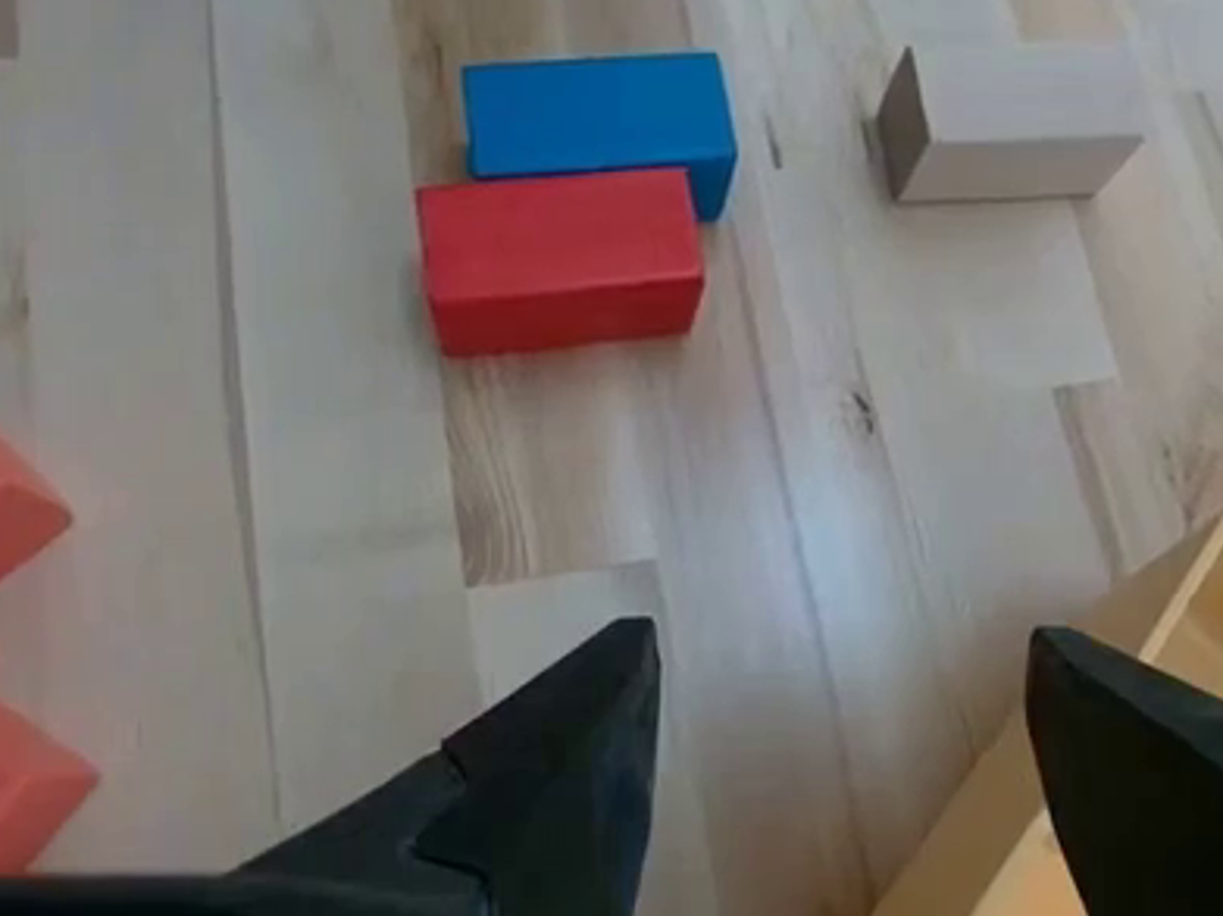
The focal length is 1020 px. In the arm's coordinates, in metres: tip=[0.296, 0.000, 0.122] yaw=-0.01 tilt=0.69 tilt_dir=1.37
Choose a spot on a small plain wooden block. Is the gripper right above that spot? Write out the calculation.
Small plain wooden block: pixel (1008, 117)
Where the gripper would land: (718, 742)
Error right in the picture ≈ 0.066 m
Error up in the picture ≈ 0.151 m
Picture right, in the arm's axes = (cos(yaw), sin(yaw)) = (cos(-0.01), sin(-0.01)) = (1.000, -0.010)
Picture up, in the arm's axes = (-sin(yaw), cos(yaw)) = (0.010, 1.000)
Move = error right · picture right + error up · picture up = 0.066 · (1.000, -0.010) + 0.151 · (0.010, 1.000) = (0.068, 0.150) m
Target = tip + move = (0.296, 0.000) + (0.068, 0.150) = (0.364, 0.150) m
Length of the move = √(0.068² + 0.150²) = 0.165 m
Lined up (within 0.02 m)? 0.165 ≥ 0.02, so no
